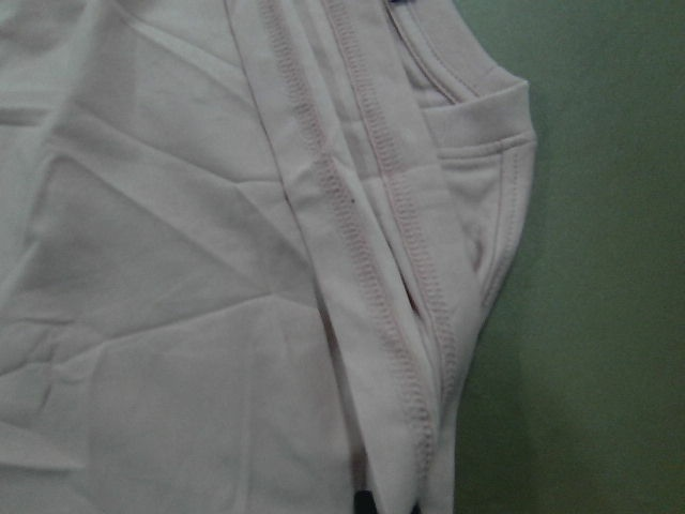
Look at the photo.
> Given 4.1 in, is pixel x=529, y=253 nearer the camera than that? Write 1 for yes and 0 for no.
0
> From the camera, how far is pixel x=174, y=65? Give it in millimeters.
191 mm.
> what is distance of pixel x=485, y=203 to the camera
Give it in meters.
0.174 m.
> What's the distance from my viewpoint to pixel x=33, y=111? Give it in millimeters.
189 mm.
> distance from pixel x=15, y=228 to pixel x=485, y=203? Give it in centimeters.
16.9 cm.
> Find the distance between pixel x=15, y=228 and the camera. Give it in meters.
0.179 m.
